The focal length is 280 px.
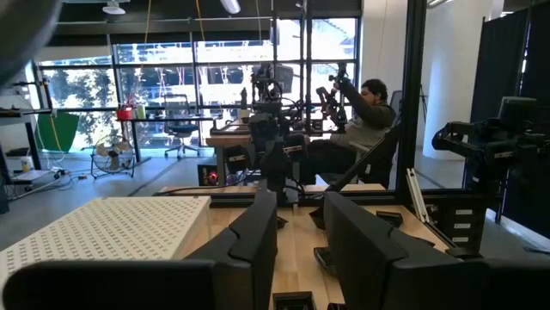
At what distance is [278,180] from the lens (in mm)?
786

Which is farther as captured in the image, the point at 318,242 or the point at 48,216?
the point at 48,216

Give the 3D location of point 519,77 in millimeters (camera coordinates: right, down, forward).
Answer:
(1957, -642, 2221)

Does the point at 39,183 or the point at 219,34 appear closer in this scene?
the point at 39,183

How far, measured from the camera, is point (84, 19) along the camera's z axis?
4288 mm

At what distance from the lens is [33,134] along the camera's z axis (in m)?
3.871

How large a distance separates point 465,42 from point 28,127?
5.587 meters

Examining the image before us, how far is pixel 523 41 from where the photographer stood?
219.4 centimetres

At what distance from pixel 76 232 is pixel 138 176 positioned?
13.025 ft

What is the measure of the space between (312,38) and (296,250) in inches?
163.49

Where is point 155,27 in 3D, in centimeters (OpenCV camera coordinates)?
(-191.7, -205.2, 434.8)

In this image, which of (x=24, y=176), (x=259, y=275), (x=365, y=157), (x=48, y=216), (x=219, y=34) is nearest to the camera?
(x=259, y=275)

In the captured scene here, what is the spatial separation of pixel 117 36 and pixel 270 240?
5.334m

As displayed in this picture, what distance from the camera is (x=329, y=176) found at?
8.399 ft

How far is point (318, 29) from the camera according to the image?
13.883ft

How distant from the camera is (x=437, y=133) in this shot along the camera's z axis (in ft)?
3.565

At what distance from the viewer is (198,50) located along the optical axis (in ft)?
14.589
